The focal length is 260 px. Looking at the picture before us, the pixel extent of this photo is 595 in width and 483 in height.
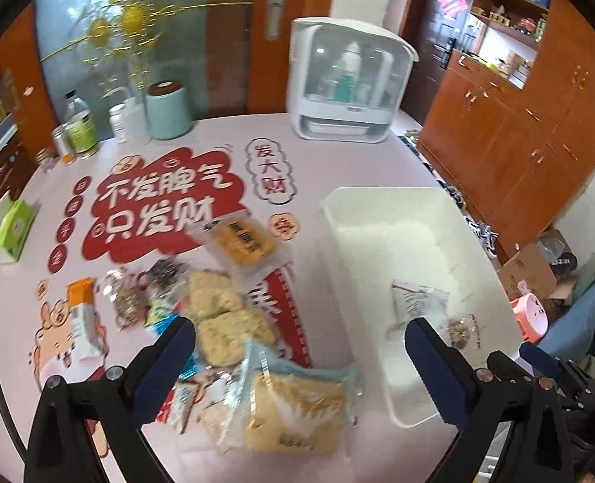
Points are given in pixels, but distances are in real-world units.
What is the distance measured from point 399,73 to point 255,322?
22.63 inches

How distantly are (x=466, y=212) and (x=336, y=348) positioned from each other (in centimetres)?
185.1

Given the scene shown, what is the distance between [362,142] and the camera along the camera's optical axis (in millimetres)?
604

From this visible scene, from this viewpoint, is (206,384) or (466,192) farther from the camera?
(466,192)

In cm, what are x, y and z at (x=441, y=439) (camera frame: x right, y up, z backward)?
(20.1, -27.2, -22.8)

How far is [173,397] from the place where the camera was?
232 mm

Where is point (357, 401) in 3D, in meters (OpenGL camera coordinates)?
(0.075, -0.198, -0.264)

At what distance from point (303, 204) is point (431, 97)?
9.051 ft

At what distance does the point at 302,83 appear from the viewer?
452 millimetres

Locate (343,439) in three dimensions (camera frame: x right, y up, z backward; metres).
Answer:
(0.056, -0.237, -0.233)

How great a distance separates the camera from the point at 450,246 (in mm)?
391

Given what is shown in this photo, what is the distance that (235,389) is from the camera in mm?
238

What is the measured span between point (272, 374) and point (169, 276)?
189 millimetres

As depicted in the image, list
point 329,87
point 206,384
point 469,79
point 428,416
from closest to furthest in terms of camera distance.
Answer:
1. point 428,416
2. point 206,384
3. point 329,87
4. point 469,79

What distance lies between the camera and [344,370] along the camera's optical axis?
0.287 meters

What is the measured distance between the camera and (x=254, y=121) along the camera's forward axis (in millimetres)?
610

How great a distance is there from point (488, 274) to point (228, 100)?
0.737m

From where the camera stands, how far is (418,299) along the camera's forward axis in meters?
0.306

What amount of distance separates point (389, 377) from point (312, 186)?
0.356m

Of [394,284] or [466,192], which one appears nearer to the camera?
[394,284]

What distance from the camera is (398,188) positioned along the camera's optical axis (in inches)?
14.69

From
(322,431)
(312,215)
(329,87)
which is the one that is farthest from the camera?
(329,87)

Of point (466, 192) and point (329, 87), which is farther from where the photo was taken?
point (466, 192)
